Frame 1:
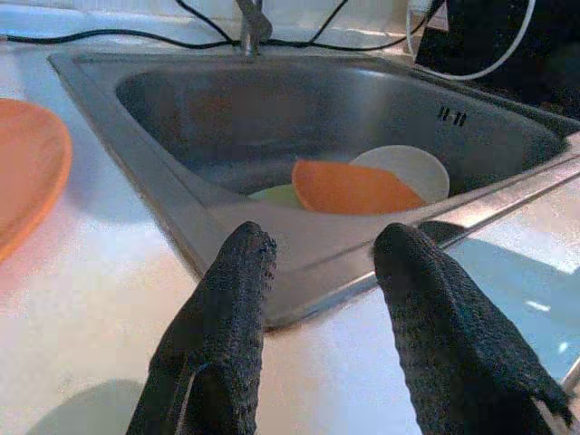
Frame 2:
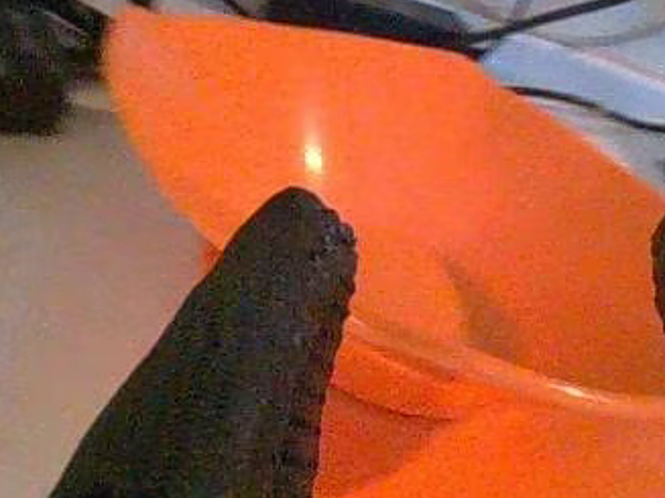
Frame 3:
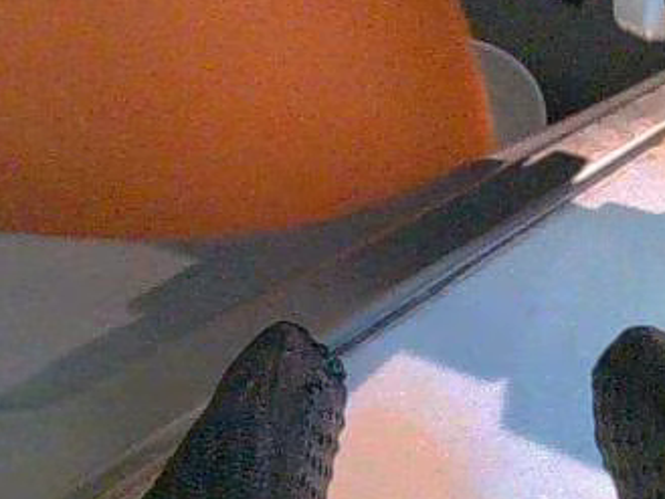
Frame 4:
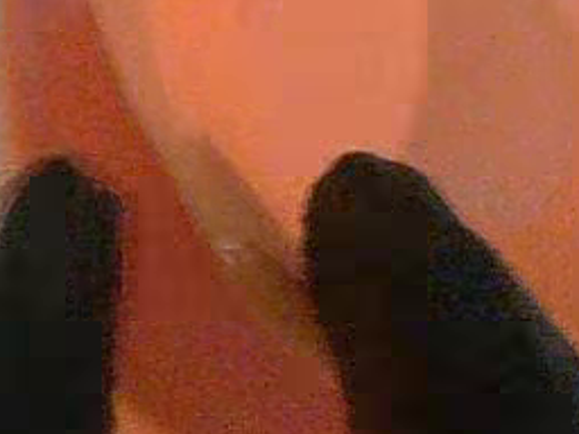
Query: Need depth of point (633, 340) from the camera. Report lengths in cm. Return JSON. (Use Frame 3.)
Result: {"result_cm": 9.5}
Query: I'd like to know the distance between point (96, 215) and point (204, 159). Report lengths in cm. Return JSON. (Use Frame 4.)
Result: {"result_cm": 1.9}
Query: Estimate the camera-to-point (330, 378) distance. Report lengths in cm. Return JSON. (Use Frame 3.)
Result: {"result_cm": 9.8}
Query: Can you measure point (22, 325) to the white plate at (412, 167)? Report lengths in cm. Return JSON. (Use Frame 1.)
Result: {"result_cm": 54.6}
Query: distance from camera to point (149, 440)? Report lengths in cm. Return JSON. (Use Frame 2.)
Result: {"result_cm": 6.5}
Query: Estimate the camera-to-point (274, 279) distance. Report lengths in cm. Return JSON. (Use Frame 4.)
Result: {"result_cm": 10.0}
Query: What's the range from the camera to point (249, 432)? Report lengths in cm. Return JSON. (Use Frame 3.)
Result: {"result_cm": 7.7}
